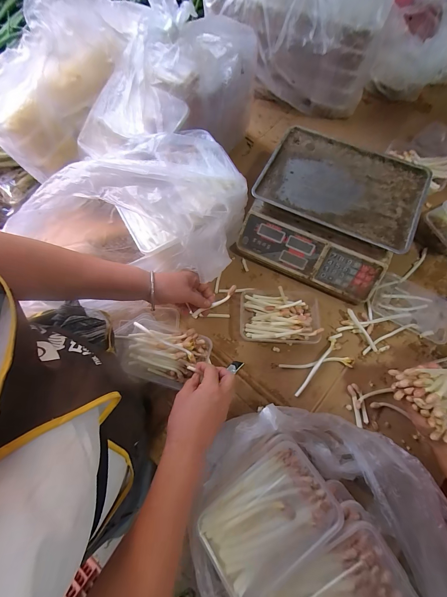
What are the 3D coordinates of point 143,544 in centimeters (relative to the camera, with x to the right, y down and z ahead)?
(-8.6, 26.5, 26.4)

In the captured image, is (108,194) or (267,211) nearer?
(108,194)

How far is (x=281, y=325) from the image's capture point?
0.52 metres

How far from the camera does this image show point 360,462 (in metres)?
0.39

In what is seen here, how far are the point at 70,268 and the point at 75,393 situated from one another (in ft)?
0.63

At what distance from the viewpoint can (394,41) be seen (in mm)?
547

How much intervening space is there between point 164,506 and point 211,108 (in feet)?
2.06

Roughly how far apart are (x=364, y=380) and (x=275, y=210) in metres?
0.40

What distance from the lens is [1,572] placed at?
0.13 metres

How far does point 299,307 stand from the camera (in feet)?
1.76

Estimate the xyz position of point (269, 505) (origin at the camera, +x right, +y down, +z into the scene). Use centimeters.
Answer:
(6.1, 27.2, 32.2)

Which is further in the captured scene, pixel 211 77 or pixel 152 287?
pixel 211 77

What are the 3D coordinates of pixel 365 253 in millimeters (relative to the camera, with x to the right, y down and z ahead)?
(295, -94, 508)

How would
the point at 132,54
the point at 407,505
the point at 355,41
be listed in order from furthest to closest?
the point at 355,41 > the point at 132,54 > the point at 407,505

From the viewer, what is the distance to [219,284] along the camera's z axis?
0.58 metres

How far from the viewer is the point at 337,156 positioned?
537mm

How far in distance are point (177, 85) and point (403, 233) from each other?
1.619 ft

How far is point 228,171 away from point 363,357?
0.45 m

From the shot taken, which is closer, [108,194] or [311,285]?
[108,194]

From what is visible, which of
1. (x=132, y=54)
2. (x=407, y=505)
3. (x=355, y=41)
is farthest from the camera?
(x=355, y=41)

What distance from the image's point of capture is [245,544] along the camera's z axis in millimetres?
310

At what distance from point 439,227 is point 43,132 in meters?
0.83

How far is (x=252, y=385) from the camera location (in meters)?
0.50
